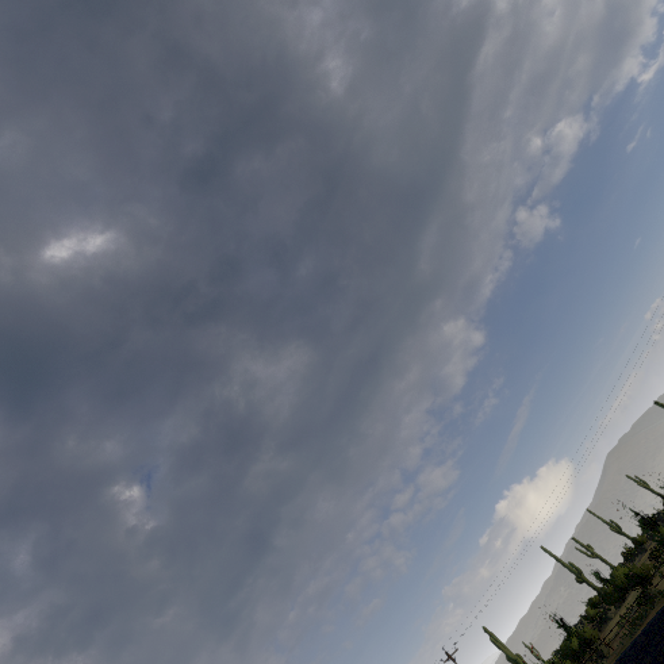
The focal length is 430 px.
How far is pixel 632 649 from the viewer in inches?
914

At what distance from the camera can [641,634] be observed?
23.7 metres

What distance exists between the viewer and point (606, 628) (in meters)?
39.1

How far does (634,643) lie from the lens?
2384cm

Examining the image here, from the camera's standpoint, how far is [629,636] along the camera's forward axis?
25812 mm

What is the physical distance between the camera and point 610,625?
38.3 m

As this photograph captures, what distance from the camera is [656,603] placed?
26.0 m
